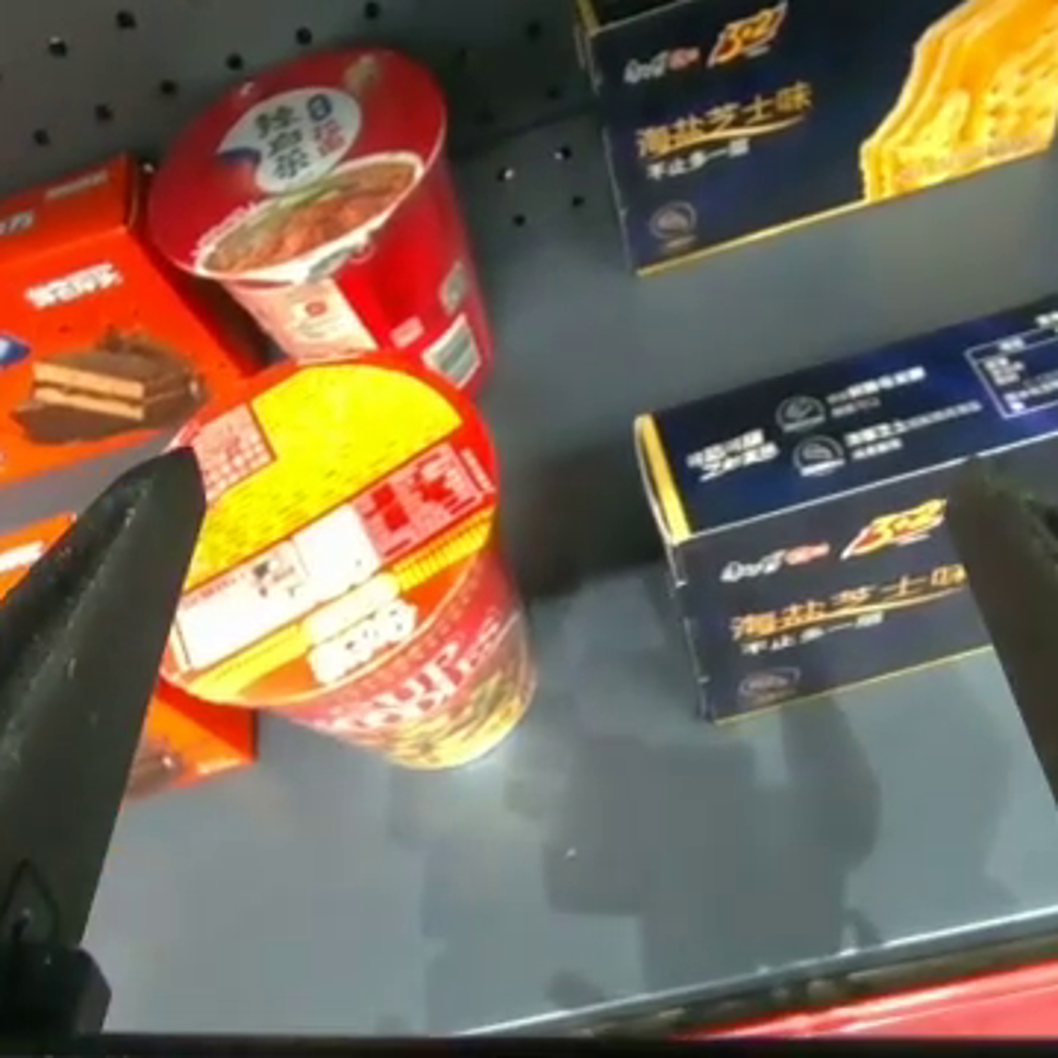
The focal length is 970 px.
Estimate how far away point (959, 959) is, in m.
0.245
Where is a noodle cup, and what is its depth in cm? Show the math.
Pixel: (301, 207)
Opposite edges: (177, 265), (457, 209)
Apparent span = √((457 - 177)² + (265 - 209)²) = 286 px
Physical span ≈ 8.8 cm
Depth = focal length × physical span / apparent span = 970 × 8.8 / 286 = 29.8 cm
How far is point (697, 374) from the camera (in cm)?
35.5
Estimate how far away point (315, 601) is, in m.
0.215
